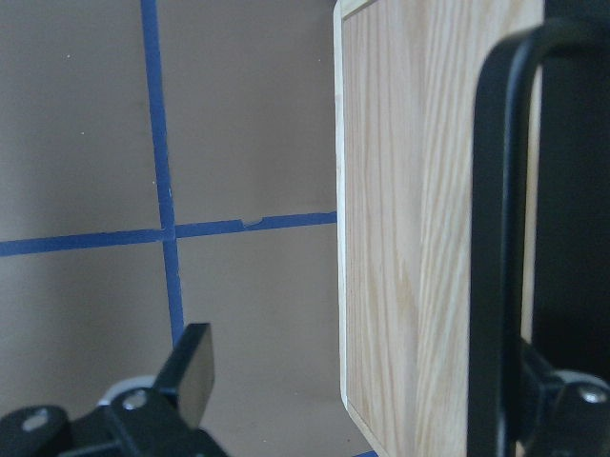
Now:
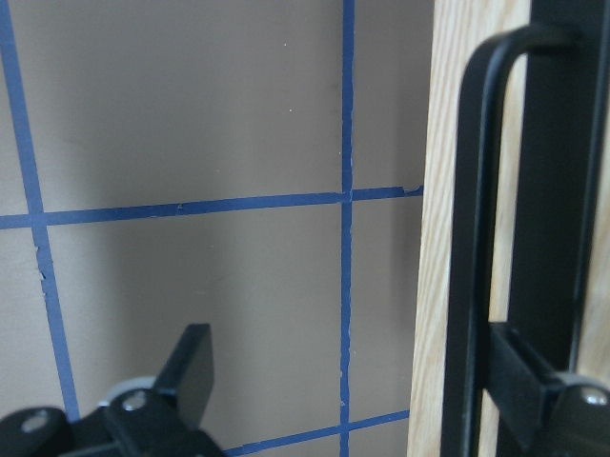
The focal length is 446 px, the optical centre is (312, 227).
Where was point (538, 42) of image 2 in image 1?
moved
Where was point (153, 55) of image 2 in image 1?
out of view
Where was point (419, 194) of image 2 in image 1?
[263, 228]
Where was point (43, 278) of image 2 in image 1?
out of view
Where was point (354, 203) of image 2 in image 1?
[179, 240]
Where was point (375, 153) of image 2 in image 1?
[200, 182]
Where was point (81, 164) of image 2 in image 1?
out of view
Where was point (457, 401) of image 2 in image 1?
moved
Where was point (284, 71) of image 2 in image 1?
[70, 87]
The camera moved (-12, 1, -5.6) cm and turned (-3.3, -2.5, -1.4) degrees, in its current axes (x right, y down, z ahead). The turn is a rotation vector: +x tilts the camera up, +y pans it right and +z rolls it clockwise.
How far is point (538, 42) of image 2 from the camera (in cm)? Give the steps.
Match in image 1: it moved, so can't triangulate
Depth by eye ~ 12.1 cm
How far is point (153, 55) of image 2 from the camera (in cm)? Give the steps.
Match in image 1: out of view, so can't triangulate
Depth by eye ~ 31.7 cm
